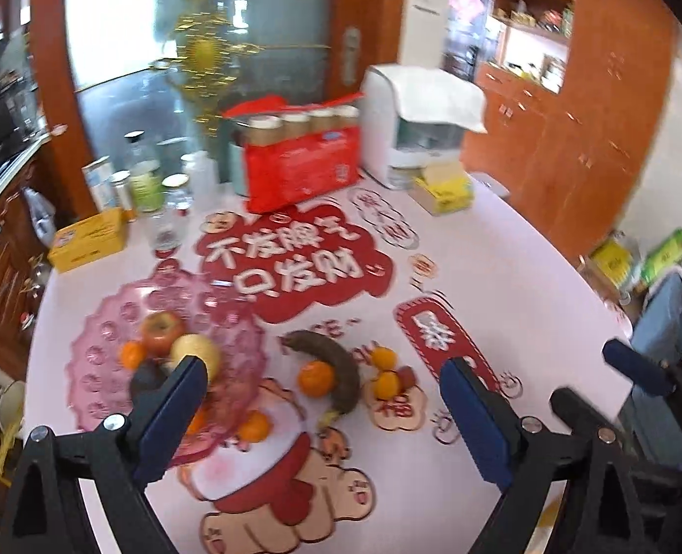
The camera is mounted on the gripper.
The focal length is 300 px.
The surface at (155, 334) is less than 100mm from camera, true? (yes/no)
No.

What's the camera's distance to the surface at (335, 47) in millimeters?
578mm.

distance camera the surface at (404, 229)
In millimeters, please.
615mm.

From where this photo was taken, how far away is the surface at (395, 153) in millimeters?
630mm.

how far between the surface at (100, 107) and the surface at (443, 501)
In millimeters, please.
927mm.

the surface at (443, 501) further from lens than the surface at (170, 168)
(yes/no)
No.

